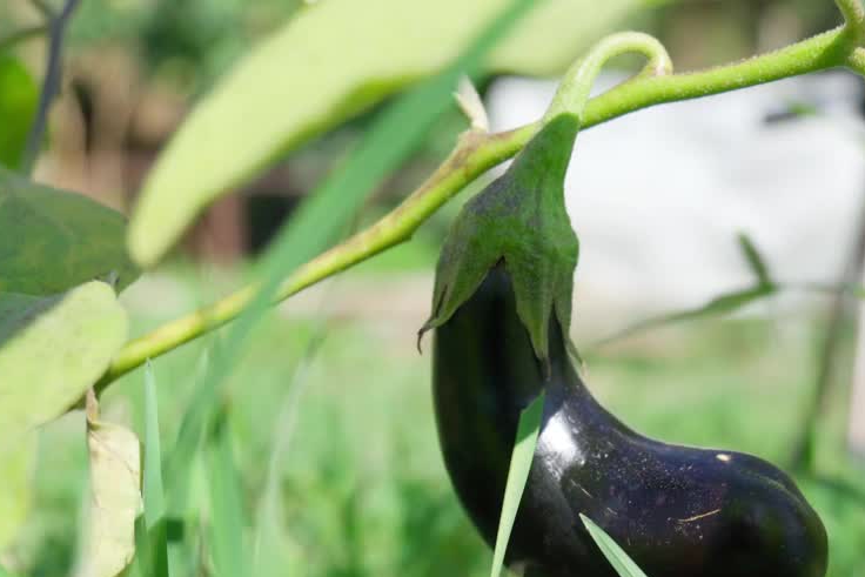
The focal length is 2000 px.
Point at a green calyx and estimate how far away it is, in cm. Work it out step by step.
Position in the image: (516, 240)
Opposite edges: (417, 336), (562, 113)
Apparent size = sqrt((562 - 417)^2 + (336 - 113)^2) = 266 px
Actual size: about 7.3 cm
Depth = focal length * actual size / apparent size = 2000 * 7.3 / 266 = 54.9 cm
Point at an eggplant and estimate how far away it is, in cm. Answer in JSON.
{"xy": [618, 488], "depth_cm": 57.2}
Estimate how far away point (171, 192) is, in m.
0.412
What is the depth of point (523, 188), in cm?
54.6
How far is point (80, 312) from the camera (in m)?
0.521
